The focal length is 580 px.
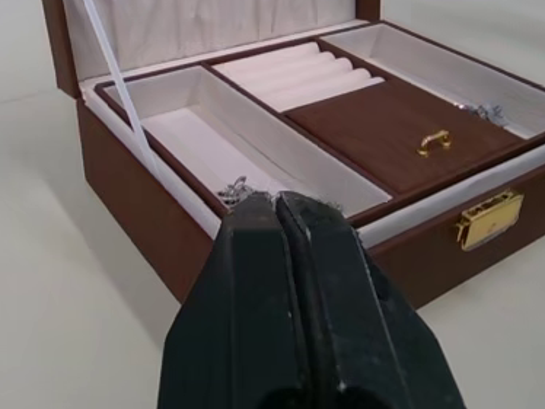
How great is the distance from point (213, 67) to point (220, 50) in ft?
0.117

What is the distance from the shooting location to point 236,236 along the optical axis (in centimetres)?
7.6

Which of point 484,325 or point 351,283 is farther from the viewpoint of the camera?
point 484,325

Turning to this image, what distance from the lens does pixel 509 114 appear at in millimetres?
338

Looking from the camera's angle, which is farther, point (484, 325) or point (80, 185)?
point (80, 185)

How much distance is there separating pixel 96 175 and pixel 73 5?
0.301 ft

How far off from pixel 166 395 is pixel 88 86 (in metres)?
0.270

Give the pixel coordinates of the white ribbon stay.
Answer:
[89, 12]

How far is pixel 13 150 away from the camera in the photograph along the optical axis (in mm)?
349

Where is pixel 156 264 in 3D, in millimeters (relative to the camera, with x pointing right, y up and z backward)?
(-54, -27, -265)

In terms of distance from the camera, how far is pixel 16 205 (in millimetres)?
303

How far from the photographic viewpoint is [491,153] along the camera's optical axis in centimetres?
25.7

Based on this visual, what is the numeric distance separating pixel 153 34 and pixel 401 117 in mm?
148

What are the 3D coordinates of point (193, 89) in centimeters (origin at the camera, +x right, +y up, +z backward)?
(-4.6, 6.7, -32.6)

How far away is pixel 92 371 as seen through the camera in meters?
0.223

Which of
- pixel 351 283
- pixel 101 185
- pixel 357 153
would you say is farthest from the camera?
pixel 101 185

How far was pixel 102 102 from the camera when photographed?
27.9cm

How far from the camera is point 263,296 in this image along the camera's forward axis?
0.222ft
